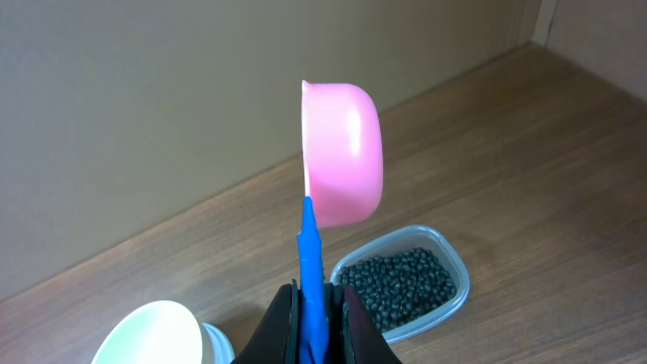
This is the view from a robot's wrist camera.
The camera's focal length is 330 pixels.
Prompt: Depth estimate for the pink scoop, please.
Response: Close to 5.3 in.

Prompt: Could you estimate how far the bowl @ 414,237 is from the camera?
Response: About 17.1 in from the camera.

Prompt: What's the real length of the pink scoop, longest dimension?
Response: I make the pink scoop about 2.4 in.

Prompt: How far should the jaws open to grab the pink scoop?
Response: I'd put it at 1.3 in.

